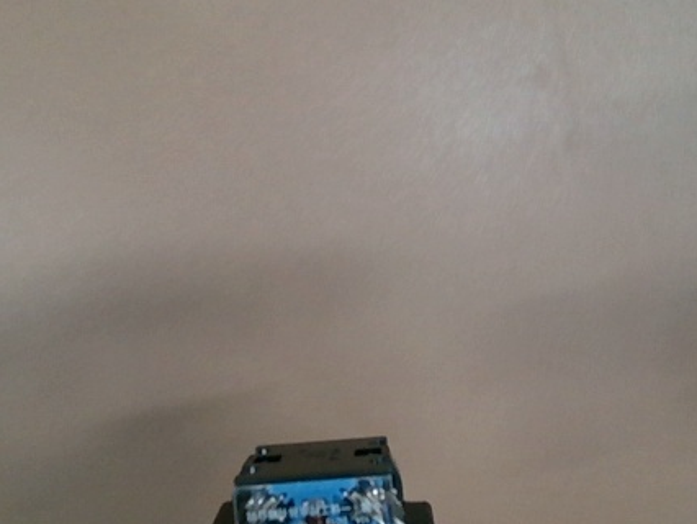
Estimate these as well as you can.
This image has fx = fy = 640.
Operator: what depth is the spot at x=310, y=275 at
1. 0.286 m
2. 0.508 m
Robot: 1. 0.286 m
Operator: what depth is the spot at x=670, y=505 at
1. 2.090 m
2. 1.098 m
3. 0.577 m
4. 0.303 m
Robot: 4. 0.303 m
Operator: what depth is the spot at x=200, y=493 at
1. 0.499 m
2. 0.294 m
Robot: 2. 0.294 m
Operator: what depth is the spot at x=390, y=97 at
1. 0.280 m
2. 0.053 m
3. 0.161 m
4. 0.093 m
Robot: 1. 0.280 m
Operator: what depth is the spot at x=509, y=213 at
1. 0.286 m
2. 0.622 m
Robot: 1. 0.286 m
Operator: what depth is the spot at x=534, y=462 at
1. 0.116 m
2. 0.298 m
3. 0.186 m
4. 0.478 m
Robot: 2. 0.298 m
